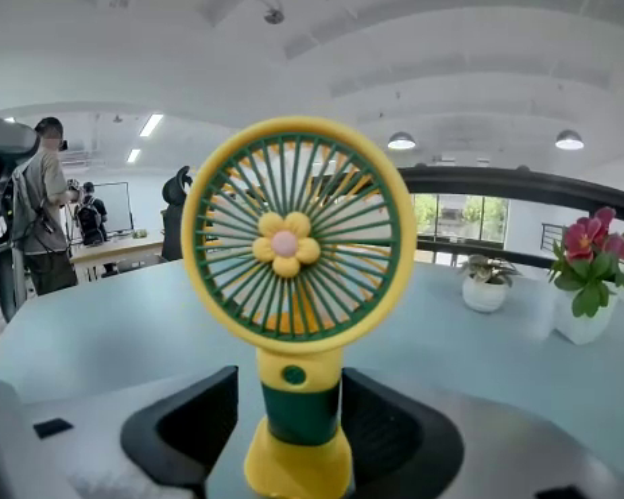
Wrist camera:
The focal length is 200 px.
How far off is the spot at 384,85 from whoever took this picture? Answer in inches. 126.4
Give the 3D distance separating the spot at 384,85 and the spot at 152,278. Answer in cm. 455.1
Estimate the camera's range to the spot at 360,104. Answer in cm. 386.4
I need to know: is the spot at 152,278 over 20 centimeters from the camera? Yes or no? yes
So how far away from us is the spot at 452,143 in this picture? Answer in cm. 438.5
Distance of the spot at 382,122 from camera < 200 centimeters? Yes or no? no
